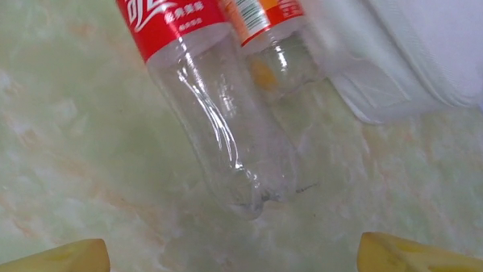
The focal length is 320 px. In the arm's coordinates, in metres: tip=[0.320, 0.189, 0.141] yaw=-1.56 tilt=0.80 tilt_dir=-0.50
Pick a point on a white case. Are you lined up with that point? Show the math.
White case: pixel (392, 2)
Going straight down, the gripper lands at: (145, 227)
Gap right in the picture ≈ 0.145 m
Gap up in the picture ≈ 0.146 m
Picture right, in the arm's axes = (cos(yaw), sin(yaw)) = (cos(-1.56), sin(-1.56)) = (0.011, -1.000)
Picture up, in the arm's axes = (-sin(yaw), cos(yaw)) = (1.000, 0.011)
Move = gap right × picture right + gap up × picture up = 0.145 × (0.011, -1.000) + 0.146 × (1.000, 0.011) = (0.148, -0.143) m
New position = tip + move = (0.320, 0.189) + (0.148, -0.143) = (0.468, 0.046) m
Length of the move = √(0.148² + (-0.143)²) = 0.206 m
Lined up (within 0.02 m)? 0.206 ≥ 0.02, so no
